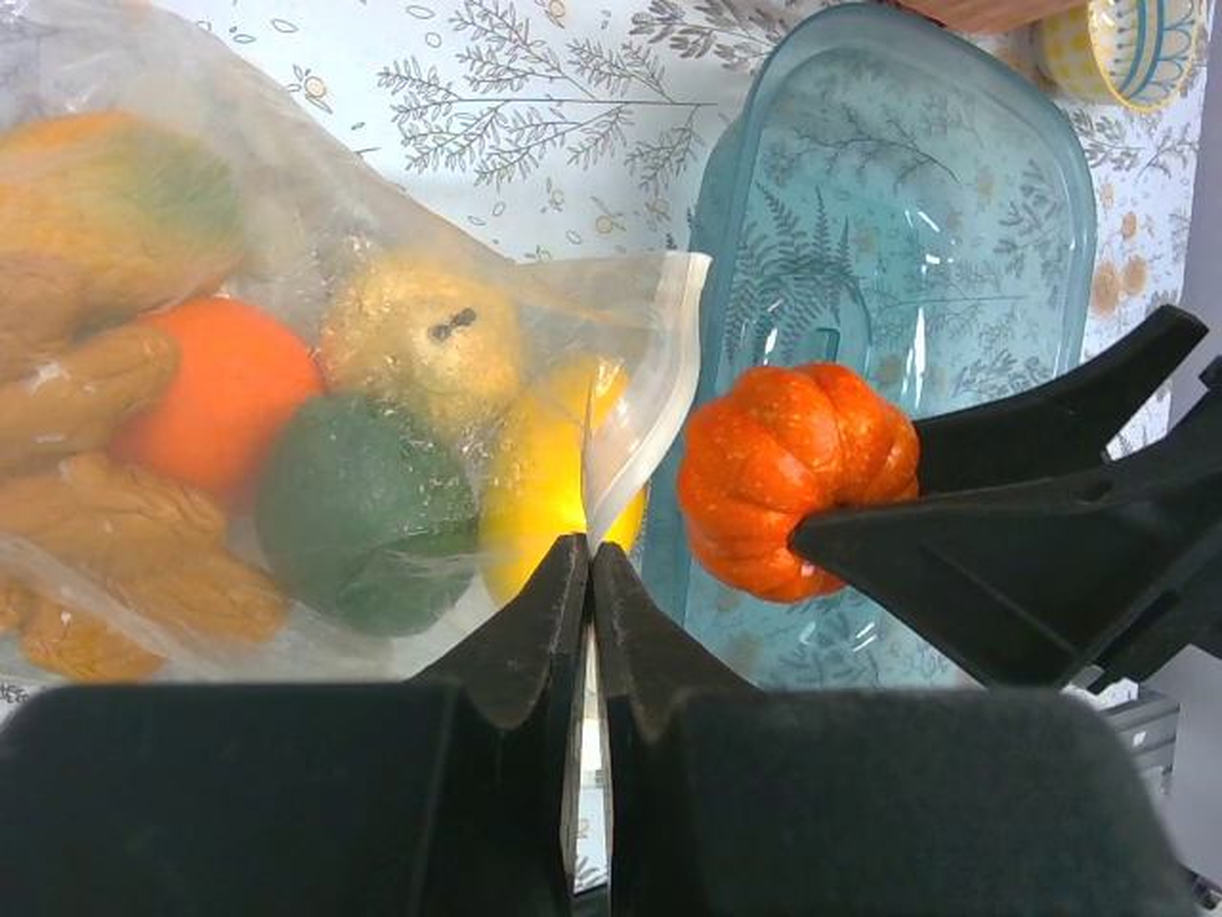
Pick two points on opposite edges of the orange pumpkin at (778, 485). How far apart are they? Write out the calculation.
True span ≈ 7.8 cm
Endpoints: (709, 572), (864, 381)
Span in the image = √((864 − 709)² + (572 − 381)²) = 246 px
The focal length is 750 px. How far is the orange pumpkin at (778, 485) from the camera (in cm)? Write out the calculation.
Distance from the camera = focal length × true span ÷ span in the image = 750 × 7.8 ÷ 246 = 23.8 cm
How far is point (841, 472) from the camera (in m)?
0.22
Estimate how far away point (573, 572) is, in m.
0.12
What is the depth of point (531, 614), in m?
0.10
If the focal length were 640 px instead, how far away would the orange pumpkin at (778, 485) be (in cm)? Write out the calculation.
Distance from the camera = focal length × true span ÷ span in the image = 640 × 7.8 ÷ 246 = 20.3 cm
